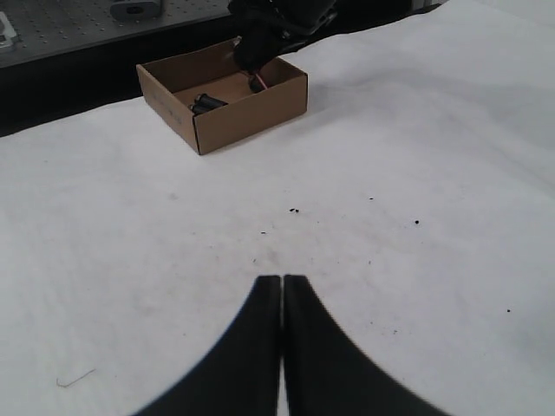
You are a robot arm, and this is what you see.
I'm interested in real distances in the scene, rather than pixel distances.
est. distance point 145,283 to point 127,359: 6.0 cm
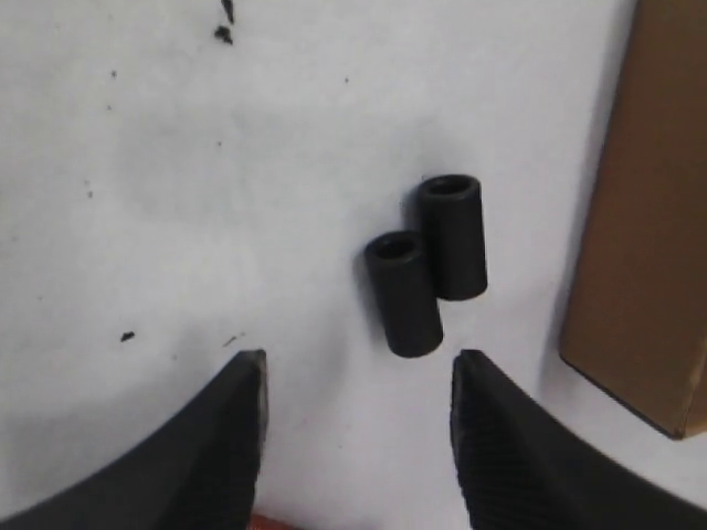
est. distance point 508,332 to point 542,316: 1.7 cm
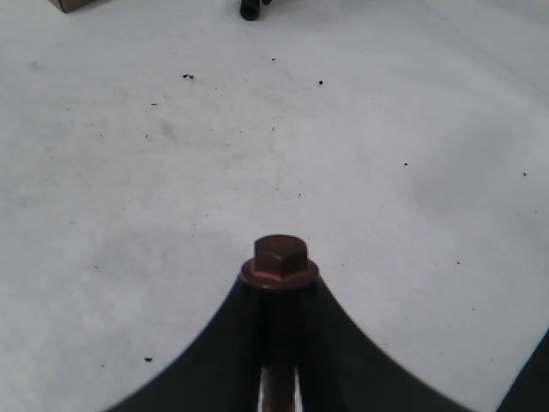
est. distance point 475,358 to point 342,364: 20.0 cm
